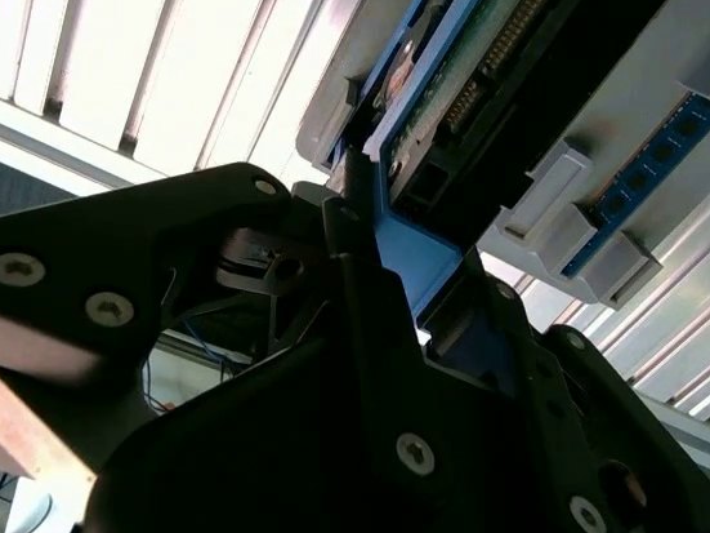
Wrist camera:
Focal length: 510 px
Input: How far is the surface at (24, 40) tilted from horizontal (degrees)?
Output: approximately 0 degrees
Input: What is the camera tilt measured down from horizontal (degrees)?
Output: approximately 56 degrees
